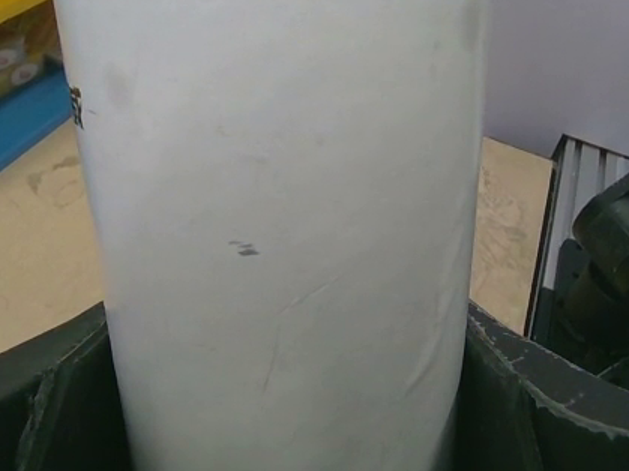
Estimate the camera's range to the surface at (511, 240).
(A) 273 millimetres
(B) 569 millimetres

B

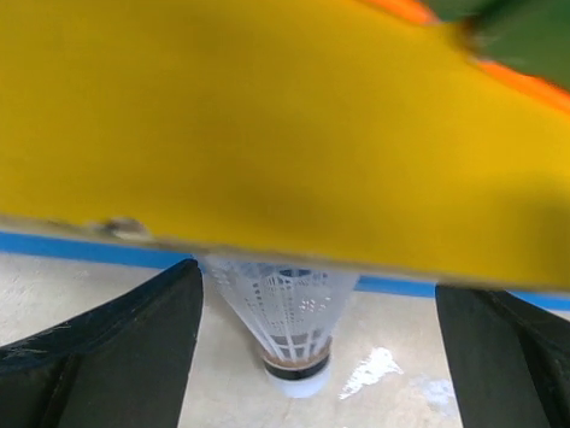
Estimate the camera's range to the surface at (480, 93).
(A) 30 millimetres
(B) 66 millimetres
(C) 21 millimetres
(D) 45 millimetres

B

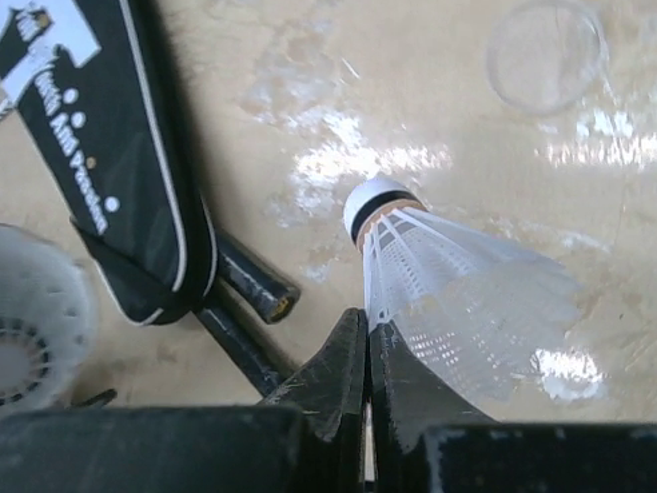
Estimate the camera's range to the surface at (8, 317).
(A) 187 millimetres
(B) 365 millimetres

A

